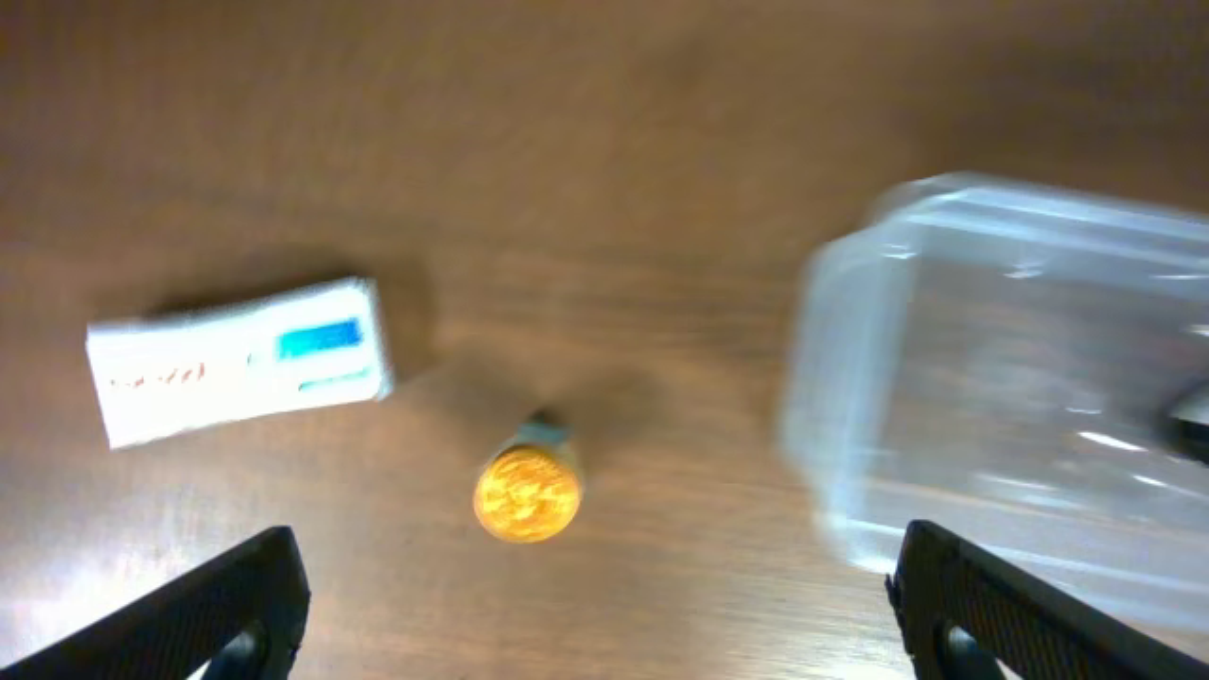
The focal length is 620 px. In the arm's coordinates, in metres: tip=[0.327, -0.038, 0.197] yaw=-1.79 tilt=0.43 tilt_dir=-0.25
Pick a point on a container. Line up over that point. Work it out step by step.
Container: pixel (1002, 346)
Going straight down, the gripper lands at: (597, 400)
Gap right in the picture ≈ 0.199 m
Gap up in the picture ≈ 0.028 m
Picture right, in the arm's axes = (cos(yaw), sin(yaw)) = (cos(-1.79), sin(-1.79)) = (-0.217, -0.976)
Picture up, in the arm's axes = (-sin(yaw), cos(yaw)) = (0.976, -0.217)
Move = gap right * picture right + gap up * picture up = 0.199 * (-0.217, -0.976) + 0.028 * (0.976, -0.217) = (-0.016, -0.200) m
New position = tip + move = (0.327, -0.038) + (-0.016, -0.200) = (0.311, -0.238) m
Distance to move = sqrt((-0.016)^2 + (-0.200)^2) = 0.201 m
Lined up already (within 0.02 m)? 0.201 >= 0.02, so no
